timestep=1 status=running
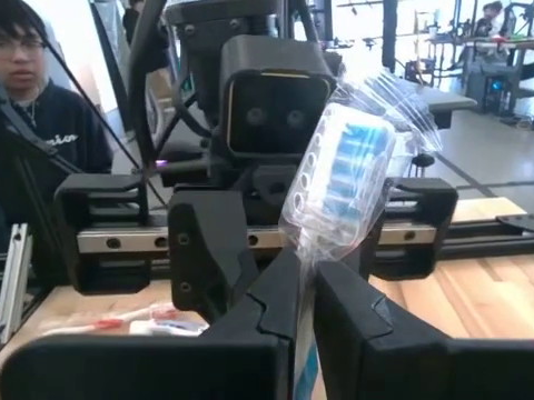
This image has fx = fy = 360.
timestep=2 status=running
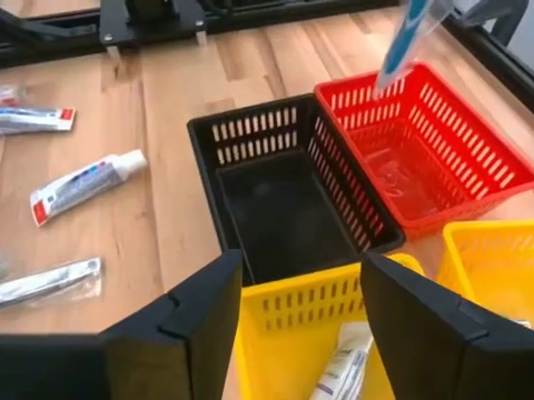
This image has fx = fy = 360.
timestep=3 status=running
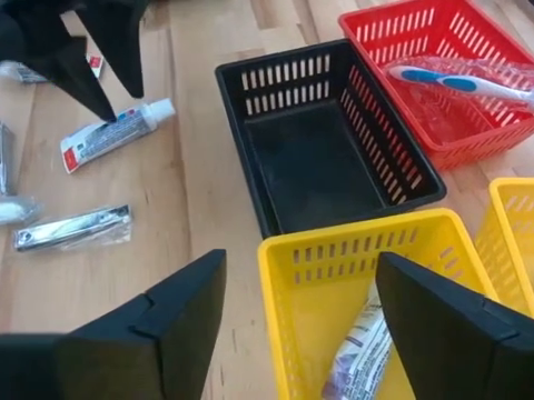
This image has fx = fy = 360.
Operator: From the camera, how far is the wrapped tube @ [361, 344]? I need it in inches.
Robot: 7.7
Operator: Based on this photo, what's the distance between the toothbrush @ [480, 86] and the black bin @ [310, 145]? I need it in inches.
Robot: 5.2
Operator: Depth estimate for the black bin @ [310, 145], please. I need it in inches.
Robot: 11.7
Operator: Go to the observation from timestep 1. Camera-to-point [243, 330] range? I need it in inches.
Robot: 2.4
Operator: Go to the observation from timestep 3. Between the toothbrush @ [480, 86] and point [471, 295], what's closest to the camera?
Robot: point [471, 295]
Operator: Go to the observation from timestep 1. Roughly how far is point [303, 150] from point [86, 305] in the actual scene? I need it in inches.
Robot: 17.2
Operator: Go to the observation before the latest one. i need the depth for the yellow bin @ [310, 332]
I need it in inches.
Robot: 9.4
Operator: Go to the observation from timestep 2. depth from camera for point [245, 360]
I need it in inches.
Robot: 7.2
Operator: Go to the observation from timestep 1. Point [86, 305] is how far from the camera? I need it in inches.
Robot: 19.3
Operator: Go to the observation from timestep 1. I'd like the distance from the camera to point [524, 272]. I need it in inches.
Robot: 18.2
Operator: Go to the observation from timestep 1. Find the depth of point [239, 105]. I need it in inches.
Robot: 6.3
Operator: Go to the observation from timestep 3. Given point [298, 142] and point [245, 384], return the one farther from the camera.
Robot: point [298, 142]
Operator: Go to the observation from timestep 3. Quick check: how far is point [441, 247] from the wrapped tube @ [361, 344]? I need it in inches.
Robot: 2.8
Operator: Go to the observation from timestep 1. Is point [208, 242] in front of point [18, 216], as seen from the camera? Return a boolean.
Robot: True
